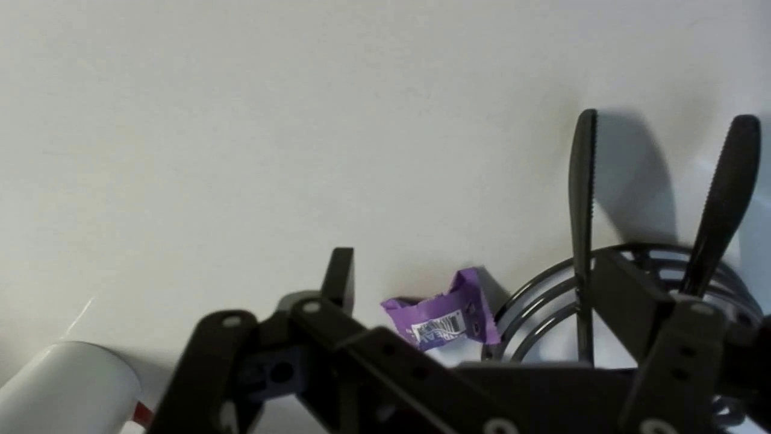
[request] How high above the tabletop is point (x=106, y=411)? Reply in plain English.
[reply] Relative to the tabletop, the height of point (x=106, y=411) is 3.5 centimetres.
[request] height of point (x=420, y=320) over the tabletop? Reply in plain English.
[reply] Relative to the tabletop, the height of point (x=420, y=320) is 2.2 centimetres.
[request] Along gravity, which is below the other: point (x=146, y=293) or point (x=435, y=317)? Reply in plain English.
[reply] The one that's lower is point (x=146, y=293).
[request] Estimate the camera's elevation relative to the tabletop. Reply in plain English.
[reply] The lens's height over the tabletop is 21.6 centimetres.
